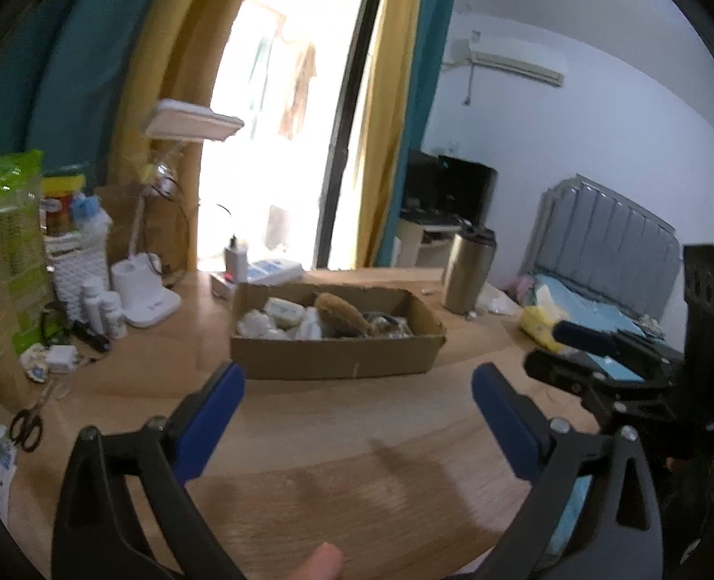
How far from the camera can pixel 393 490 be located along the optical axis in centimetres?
20.8

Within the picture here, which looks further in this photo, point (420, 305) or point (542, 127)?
point (542, 127)

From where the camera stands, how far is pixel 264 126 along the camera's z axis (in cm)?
139.2

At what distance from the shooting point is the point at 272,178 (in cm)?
161.7

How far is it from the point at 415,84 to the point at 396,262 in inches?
36.40

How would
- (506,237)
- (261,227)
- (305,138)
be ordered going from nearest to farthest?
(305,138) < (261,227) < (506,237)

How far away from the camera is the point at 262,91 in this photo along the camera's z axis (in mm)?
1226

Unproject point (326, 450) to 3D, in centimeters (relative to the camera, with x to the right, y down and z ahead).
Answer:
(-2.9, 15.4, 23.9)

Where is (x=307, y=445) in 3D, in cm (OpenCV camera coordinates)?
(-4.7, 15.0, 24.0)

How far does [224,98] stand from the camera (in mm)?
1157

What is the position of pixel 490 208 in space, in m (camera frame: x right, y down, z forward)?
(1.058, -0.647, 2.007)

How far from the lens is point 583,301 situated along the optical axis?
1.508m

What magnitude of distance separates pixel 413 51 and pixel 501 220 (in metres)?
1.494

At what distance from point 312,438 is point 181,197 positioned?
53.7cm

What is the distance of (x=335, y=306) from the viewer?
0.320 metres

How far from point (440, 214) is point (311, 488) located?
1.835 m

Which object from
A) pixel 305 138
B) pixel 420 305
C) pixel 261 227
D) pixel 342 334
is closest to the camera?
pixel 342 334

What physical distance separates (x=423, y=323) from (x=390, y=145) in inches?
37.53

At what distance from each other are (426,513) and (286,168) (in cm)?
181.2

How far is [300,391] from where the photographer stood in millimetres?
304

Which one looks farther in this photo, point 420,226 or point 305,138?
point 305,138

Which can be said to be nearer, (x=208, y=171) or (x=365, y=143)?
(x=365, y=143)

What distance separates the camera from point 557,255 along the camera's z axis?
1.805 m
